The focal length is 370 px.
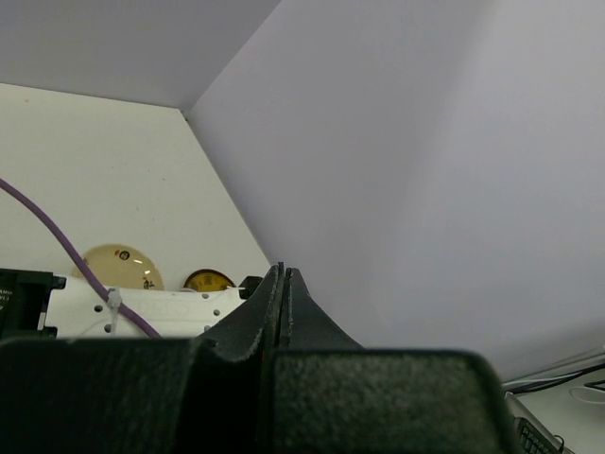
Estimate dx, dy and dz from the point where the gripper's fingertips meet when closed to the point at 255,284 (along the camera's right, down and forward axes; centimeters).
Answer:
(-4.4, 4.2, 25.8)

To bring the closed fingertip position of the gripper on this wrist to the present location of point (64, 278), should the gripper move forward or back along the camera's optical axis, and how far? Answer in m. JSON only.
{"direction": "forward", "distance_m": 0.164}

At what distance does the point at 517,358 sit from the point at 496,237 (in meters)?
0.26

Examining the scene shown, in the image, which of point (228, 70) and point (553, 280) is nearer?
point (553, 280)

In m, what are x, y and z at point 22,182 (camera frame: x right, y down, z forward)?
(-0.467, -0.080, 0.613)

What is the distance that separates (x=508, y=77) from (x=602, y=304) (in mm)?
461

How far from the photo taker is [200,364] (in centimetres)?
4.0

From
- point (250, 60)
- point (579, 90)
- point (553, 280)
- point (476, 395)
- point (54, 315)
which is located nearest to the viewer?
point (476, 395)

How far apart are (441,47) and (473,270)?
1.520 feet

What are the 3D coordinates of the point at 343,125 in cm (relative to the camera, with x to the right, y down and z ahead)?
(10.0, -24.6, 87.2)

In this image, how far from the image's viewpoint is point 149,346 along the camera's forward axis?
0.03 metres

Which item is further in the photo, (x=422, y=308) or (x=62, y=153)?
(x=422, y=308)

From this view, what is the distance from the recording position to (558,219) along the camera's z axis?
0.69 metres

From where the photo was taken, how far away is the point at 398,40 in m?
0.78

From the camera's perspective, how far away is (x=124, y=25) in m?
0.71

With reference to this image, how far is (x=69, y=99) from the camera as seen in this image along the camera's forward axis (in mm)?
776

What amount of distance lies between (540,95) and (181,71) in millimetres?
793

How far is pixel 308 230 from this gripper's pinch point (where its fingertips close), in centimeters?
81.7

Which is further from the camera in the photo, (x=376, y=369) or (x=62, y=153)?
(x=62, y=153)

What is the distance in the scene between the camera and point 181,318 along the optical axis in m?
0.34

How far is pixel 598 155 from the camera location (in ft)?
2.13

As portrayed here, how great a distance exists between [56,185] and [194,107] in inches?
20.77

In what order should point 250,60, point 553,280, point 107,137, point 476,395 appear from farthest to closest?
point 250,60
point 107,137
point 553,280
point 476,395

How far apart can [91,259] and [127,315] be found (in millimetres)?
368

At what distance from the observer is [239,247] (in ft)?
3.06

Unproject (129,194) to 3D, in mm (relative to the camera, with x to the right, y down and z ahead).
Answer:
(-356, -73, 766)

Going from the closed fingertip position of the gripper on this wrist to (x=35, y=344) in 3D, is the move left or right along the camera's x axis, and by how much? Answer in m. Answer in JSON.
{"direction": "left", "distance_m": 0.019}
